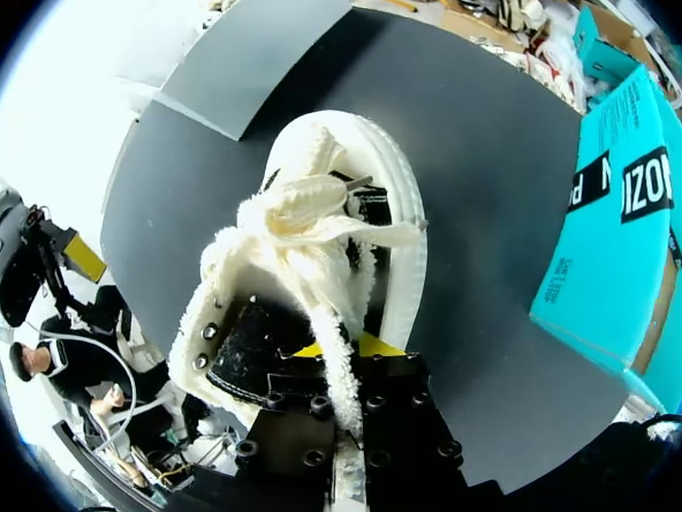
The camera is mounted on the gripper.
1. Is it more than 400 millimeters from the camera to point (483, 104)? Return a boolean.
false
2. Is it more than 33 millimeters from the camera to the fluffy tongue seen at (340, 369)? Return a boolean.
true
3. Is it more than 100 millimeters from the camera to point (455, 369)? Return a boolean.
true
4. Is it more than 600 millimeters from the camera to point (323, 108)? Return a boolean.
false
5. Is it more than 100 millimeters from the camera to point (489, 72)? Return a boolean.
true
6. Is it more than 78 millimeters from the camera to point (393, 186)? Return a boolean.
true
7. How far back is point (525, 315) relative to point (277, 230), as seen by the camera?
109 millimeters
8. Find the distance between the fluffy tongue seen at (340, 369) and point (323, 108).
273 millimeters
